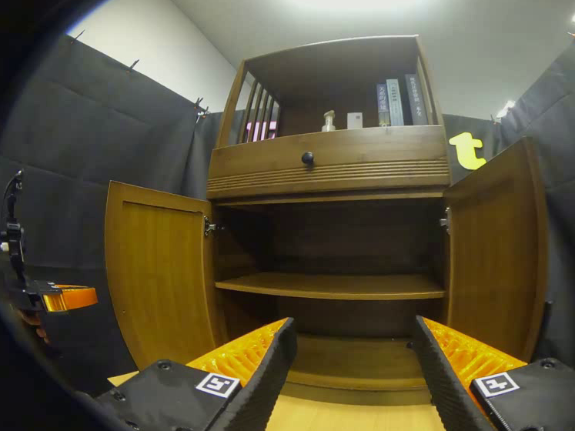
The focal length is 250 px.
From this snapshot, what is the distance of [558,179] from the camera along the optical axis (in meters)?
0.502

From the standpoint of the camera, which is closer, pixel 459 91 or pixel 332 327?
pixel 332 327

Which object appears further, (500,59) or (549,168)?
(500,59)

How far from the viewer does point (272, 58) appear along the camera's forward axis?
711mm

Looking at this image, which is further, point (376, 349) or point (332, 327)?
point (332, 327)

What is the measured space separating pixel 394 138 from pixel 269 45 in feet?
6.301

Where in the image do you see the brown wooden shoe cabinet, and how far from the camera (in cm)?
[330, 165], 48.8 cm

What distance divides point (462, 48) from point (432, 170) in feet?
6.352

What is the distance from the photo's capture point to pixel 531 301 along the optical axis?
0.413ft

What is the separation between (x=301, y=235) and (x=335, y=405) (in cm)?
63.0

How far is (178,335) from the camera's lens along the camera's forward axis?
462 millimetres

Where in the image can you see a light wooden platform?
[355,427]

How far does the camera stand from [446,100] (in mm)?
1280

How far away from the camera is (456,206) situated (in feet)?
1.113

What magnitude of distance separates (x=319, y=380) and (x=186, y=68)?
6.887 feet

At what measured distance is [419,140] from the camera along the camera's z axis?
424mm

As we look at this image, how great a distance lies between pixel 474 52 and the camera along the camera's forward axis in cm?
115.6

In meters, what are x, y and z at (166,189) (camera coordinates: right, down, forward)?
(-0.610, -0.139, 1.125)

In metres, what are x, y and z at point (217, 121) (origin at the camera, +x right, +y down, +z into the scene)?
(-0.425, -0.586, 1.279)
